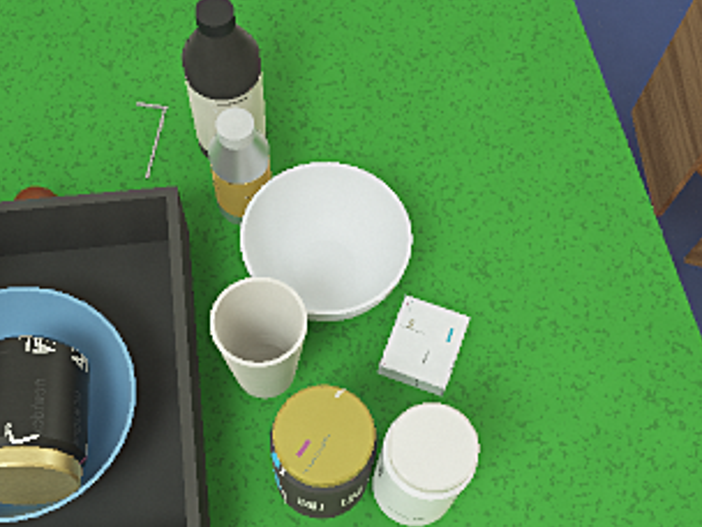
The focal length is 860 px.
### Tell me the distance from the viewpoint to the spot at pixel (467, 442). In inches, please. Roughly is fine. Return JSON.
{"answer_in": 22}

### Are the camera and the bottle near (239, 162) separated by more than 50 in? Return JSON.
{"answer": false}

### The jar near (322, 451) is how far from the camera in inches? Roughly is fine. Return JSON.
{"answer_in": 22}

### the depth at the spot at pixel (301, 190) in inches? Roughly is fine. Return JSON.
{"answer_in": 30}

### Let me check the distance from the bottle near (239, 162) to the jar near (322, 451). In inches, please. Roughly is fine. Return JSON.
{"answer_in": 10}

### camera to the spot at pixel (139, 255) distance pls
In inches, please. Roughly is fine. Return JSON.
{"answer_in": 30}

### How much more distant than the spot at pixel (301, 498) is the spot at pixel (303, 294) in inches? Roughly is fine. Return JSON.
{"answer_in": 6}

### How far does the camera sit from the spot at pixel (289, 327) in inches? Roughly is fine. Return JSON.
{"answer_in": 27}

